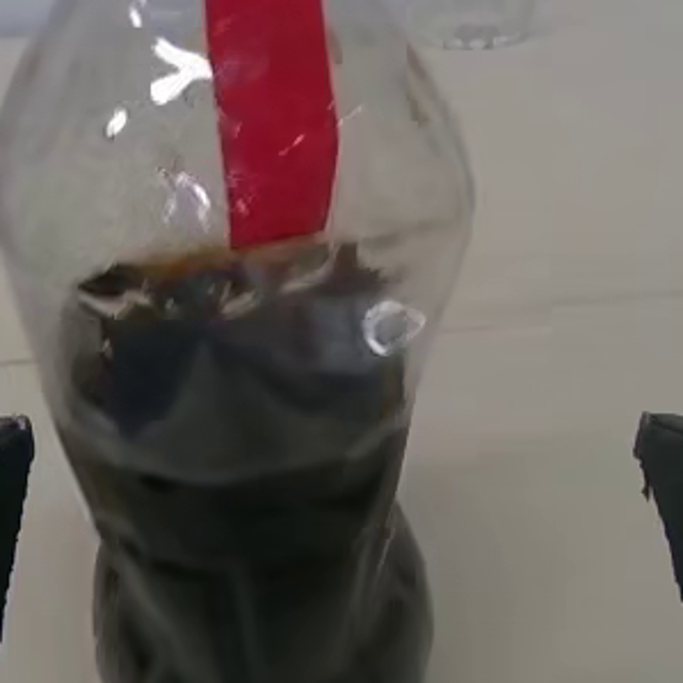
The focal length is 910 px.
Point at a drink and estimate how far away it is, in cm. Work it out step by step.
Location: (323, 631)
Edge pixels: (103, 545), (396, 511)
Apparent span = √((396 - 103)² + (545 - 511)²) = 295 px
True span ≈ 3.9 cm
Distance from the camera = focal length · true span / apparent span = 910 · 3.9 / 295 = 12.0 cm
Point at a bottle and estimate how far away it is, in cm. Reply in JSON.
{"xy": [231, 190], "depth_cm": 8.8}
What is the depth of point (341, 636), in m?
0.127
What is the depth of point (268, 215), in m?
0.090
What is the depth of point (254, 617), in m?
0.118
